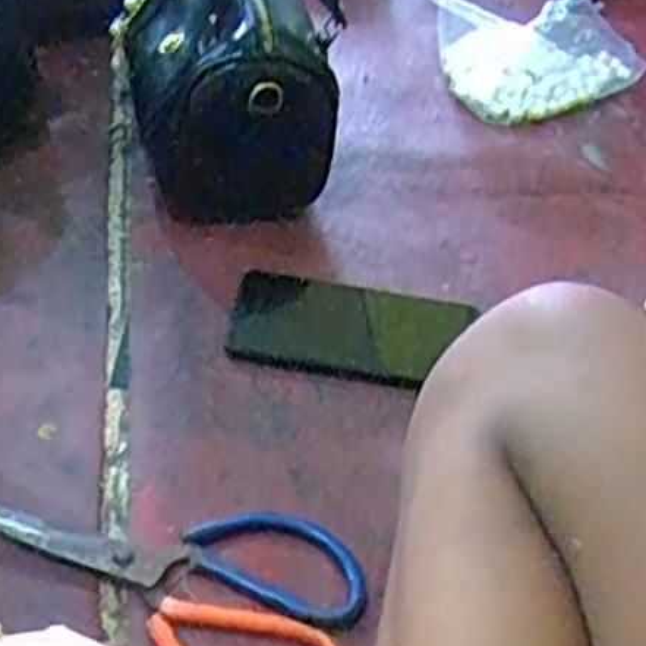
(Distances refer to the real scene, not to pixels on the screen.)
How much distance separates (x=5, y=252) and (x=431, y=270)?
0.312m

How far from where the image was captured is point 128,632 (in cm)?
53.3

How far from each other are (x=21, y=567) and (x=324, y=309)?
253 millimetres

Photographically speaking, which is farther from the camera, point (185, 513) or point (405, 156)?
point (405, 156)

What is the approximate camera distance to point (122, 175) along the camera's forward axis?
801mm

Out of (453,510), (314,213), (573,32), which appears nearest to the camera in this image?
(453,510)

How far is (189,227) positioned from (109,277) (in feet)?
0.231

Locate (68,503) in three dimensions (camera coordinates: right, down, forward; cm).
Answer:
(-14.4, 10.2, 57.6)

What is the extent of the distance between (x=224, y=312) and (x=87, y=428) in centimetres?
12.7

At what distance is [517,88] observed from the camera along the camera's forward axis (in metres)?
0.931

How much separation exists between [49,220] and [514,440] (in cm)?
43.7

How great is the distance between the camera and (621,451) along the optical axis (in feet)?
1.427

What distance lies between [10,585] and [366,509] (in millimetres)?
202

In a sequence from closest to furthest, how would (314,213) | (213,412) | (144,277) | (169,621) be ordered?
1. (169,621)
2. (213,412)
3. (144,277)
4. (314,213)

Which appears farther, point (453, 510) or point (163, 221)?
point (163, 221)

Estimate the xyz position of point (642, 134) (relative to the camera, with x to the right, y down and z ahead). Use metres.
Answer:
(0.287, -0.170, 0.908)

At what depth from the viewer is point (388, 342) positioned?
2.194ft

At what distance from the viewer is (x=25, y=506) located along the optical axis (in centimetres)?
57.2

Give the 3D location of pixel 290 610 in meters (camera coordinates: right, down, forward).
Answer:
(-0.017, 0.152, 0.544)

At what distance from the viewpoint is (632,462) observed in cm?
43.5

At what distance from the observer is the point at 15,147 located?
75.5cm

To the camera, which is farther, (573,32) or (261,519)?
(573,32)

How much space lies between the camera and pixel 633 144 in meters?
0.898
